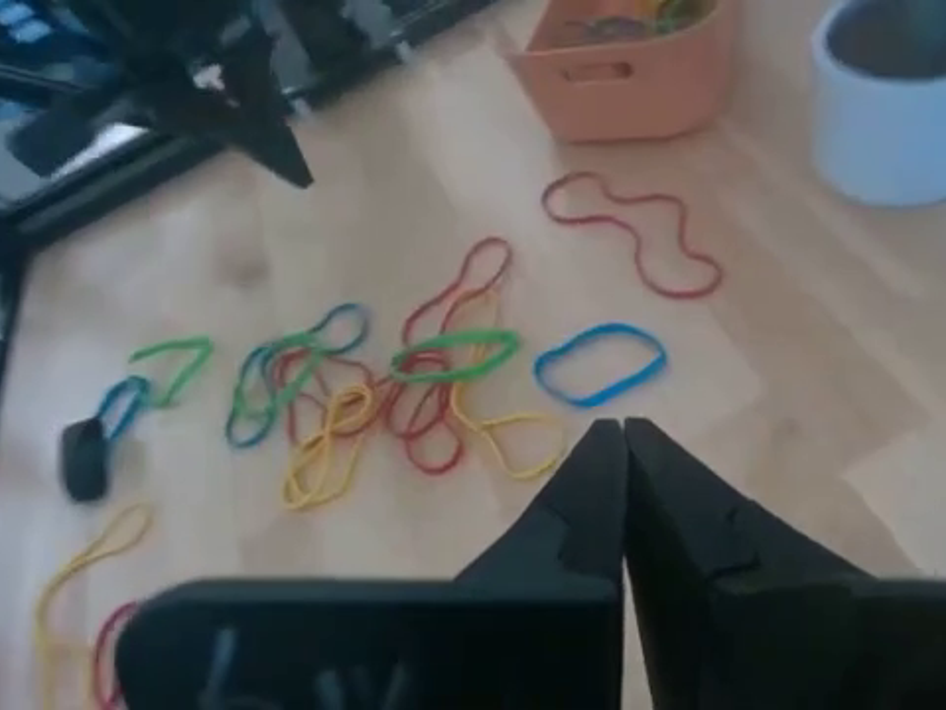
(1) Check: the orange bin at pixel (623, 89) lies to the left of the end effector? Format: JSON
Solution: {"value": false}
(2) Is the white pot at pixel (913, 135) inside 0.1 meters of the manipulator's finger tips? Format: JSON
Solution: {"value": false}
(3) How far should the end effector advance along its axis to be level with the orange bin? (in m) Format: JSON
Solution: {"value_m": 0.321}
